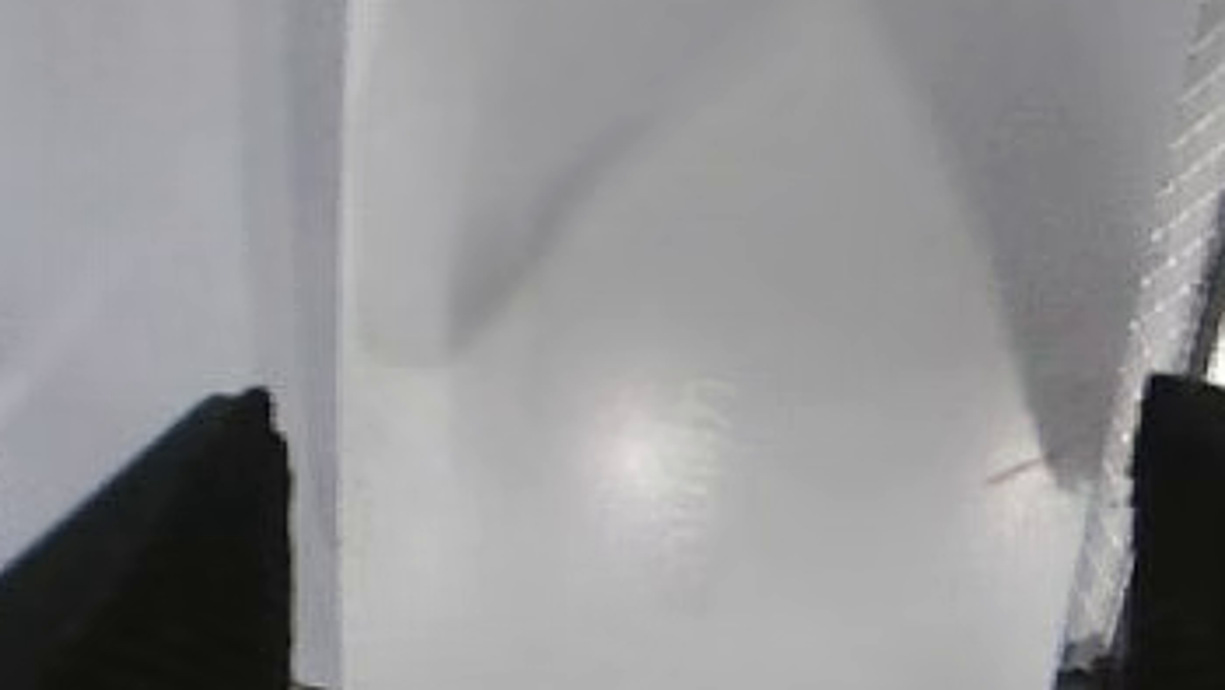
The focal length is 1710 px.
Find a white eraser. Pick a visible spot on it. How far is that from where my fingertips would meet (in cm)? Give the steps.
Where the fingertips would meet: pixel (698, 495), depth ~ 12.1 cm
White eraser: pixel (778, 236), depth ~ 12.9 cm
Ahead = object depth - fingertip depth = 12.9 - 12.1 = 0.8 cm
Right of the fingertips ~ 0.6 cm
Down from the fingertips ~ -1.8 cm
Total distance = sqrt(ahead**2 + right**2 + down**2) = sqrt(0.8**2 + 0.6**2 + (-1.8)**2) = 2.1 cm
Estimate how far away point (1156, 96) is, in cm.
12.2
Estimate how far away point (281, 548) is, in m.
0.118
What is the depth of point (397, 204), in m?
0.134
